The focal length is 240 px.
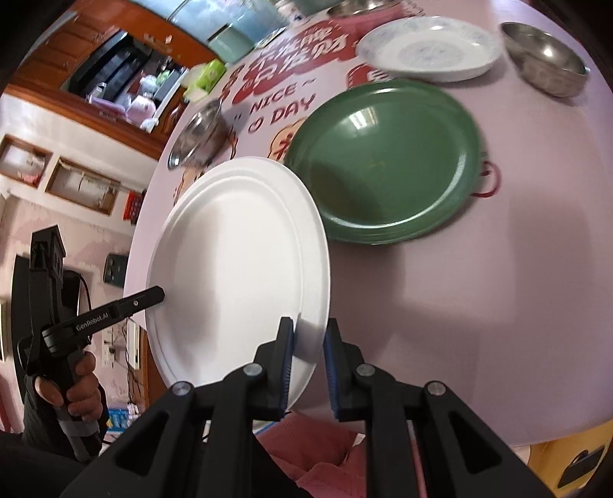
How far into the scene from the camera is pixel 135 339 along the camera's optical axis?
3.926ft

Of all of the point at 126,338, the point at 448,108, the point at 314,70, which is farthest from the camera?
the point at 126,338

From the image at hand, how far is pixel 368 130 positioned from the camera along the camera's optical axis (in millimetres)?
183

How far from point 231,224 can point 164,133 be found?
1.585 m

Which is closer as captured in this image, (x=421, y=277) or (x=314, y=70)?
(x=421, y=277)

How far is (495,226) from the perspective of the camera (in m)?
0.120

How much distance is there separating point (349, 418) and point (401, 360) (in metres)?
0.089

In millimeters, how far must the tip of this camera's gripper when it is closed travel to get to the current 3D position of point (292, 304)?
19

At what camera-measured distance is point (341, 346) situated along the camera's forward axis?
0.303 feet

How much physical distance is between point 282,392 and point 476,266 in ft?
0.448

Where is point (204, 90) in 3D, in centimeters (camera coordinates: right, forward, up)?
(-30.6, 50.4, 51.5)

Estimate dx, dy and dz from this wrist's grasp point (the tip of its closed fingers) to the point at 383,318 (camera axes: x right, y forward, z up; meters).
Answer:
(0.051, 0.023, -0.001)

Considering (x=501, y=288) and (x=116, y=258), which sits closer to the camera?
(x=501, y=288)

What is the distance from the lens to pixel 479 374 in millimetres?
106

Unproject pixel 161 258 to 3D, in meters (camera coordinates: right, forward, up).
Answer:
(-0.163, 0.225, 0.006)

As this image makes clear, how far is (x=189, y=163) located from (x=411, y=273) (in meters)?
0.354

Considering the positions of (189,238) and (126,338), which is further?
(126,338)

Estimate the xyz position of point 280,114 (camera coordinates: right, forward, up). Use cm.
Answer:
(-3.7, 27.3, 20.5)

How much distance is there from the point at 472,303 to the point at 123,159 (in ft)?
6.183

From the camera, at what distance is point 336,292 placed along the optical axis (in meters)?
0.175

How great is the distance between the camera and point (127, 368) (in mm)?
1257

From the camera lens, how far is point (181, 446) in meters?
0.043

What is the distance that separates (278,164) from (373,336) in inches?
5.27

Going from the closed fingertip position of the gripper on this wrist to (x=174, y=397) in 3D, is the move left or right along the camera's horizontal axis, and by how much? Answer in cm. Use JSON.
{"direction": "left", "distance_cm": 4.5}

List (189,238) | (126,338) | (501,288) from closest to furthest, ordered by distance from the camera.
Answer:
1. (501,288)
2. (189,238)
3. (126,338)

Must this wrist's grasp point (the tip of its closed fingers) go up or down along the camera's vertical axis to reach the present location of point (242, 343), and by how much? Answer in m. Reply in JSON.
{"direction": "down", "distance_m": 0.022}

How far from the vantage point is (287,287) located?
145 mm
